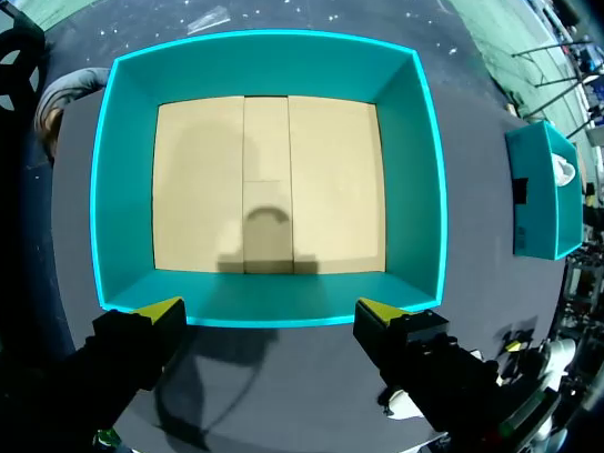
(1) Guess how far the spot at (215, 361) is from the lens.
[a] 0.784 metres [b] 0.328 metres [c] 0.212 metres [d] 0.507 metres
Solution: [b] 0.328 metres
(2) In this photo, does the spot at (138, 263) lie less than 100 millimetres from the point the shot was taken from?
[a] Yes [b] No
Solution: [b] No
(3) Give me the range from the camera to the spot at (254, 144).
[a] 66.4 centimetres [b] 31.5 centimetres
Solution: [b] 31.5 centimetres
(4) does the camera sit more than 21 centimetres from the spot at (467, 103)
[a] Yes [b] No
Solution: [a] Yes
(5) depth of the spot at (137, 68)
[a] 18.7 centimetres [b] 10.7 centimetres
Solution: [a] 18.7 centimetres
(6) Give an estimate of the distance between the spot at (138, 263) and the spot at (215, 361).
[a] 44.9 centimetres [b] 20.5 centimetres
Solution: [b] 20.5 centimetres
